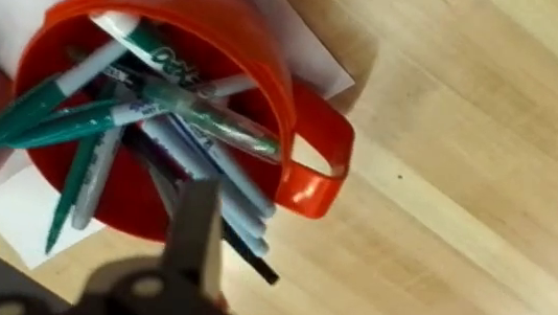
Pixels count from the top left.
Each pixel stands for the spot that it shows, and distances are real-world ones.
Q1. Compute the norm of the vector from point (x=241, y=87) to point (x=301, y=176).
A1. 0.058 meters.

Q2. Compute the norm of the vector from point (x=551, y=127) to point (x=491, y=40).
A2. 0.062 meters.

Q3. Compute the norm of the vector from point (x=242, y=121) to point (x=32, y=51).
A3. 0.104 meters.

Q4. Range to point (x=374, y=284)?
A4. 0.510 meters.

Q5. Give me the range from the camera to point (x=32, y=51).
A5. 0.360 meters.

Q6. Are the camera and point (x=241, y=87) less than 0.88 meters apart? Yes or no?
A6. Yes.

Q7. For this image, determine the depth of point (x=301, y=176).
A7. 0.367 meters.

